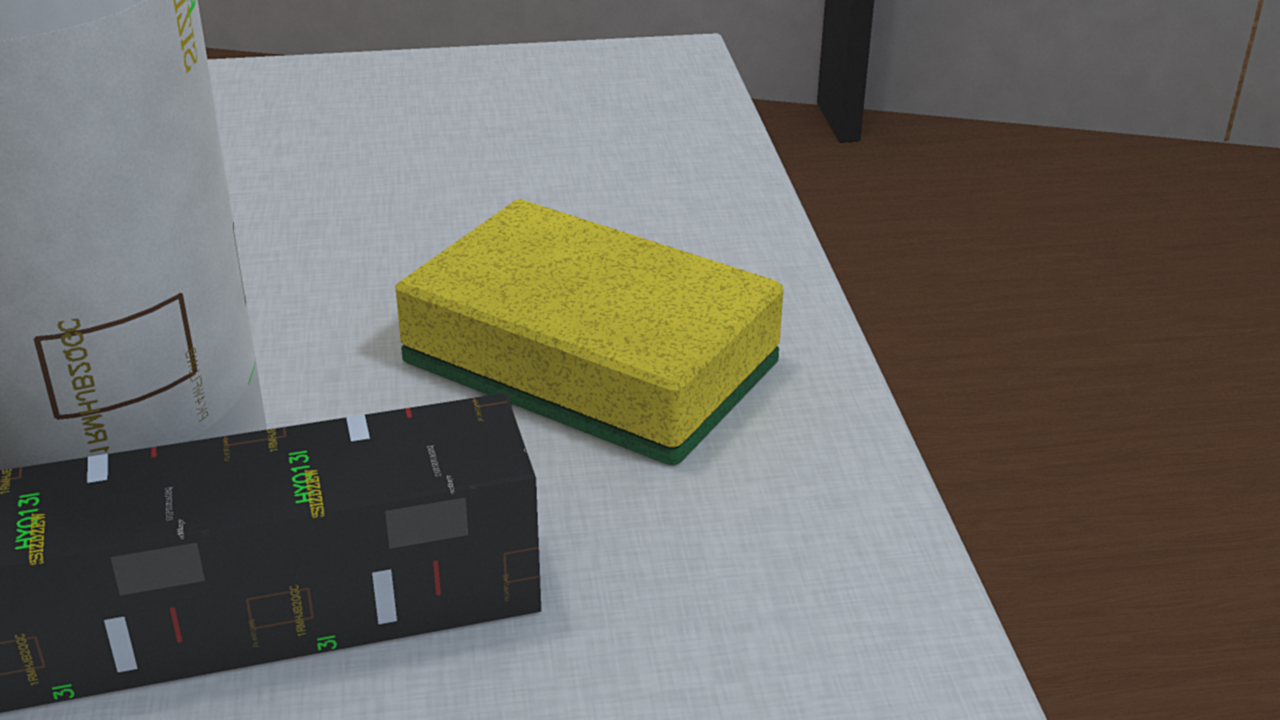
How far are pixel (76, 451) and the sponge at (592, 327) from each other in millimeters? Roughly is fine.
approx. 151 mm
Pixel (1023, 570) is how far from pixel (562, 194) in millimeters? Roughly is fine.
approx. 1231 mm
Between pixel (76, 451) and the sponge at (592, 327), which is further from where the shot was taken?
the sponge at (592, 327)
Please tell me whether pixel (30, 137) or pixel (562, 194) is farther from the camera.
pixel (562, 194)
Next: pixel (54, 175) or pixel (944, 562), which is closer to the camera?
pixel (54, 175)
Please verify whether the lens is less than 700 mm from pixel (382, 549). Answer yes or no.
yes
